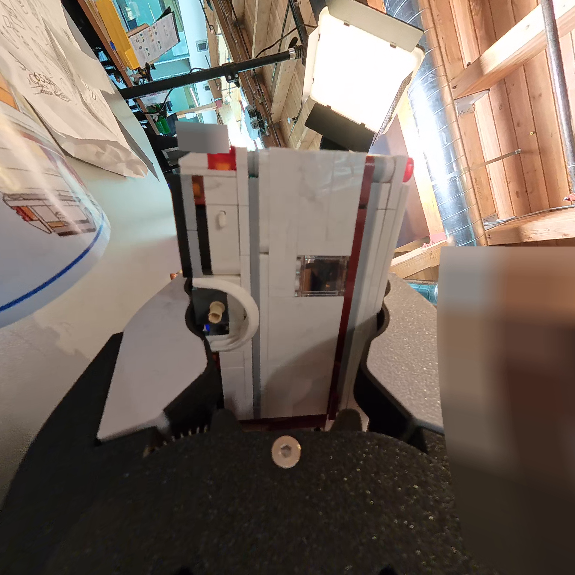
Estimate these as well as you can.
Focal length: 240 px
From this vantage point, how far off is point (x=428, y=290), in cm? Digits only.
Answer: 240.1
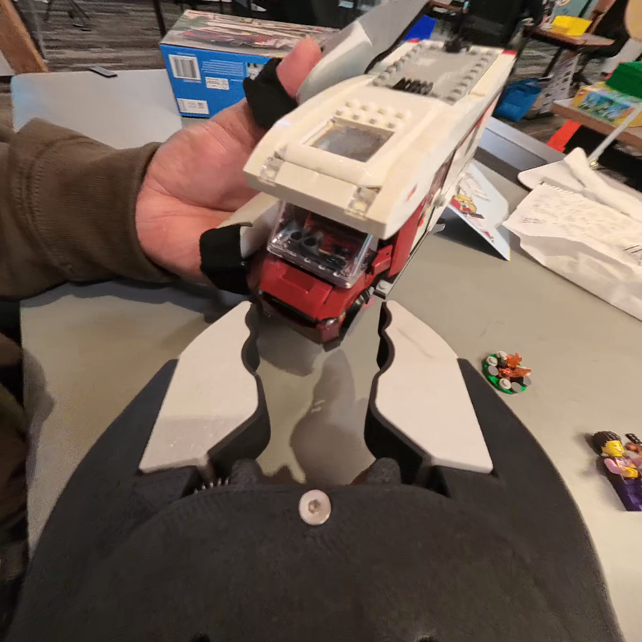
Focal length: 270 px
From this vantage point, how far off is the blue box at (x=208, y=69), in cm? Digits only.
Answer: 35.7
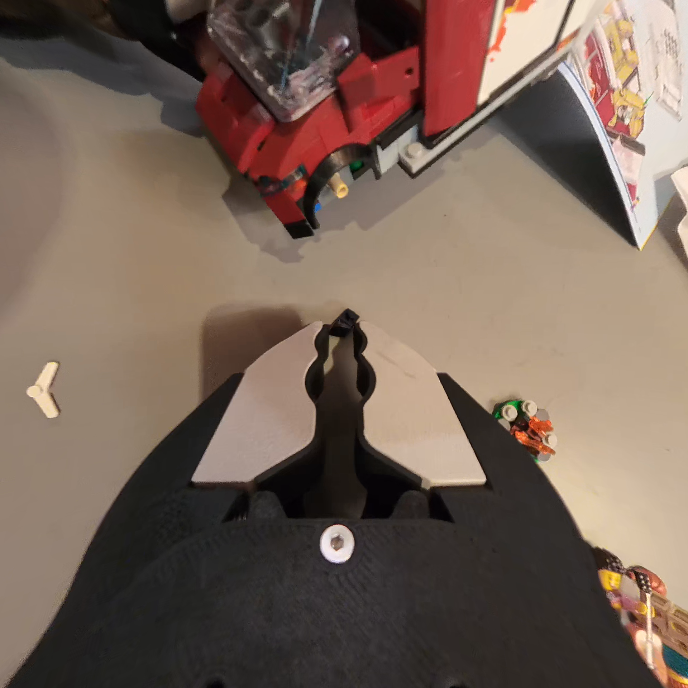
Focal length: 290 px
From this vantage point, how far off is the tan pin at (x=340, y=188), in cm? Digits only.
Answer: 10.2
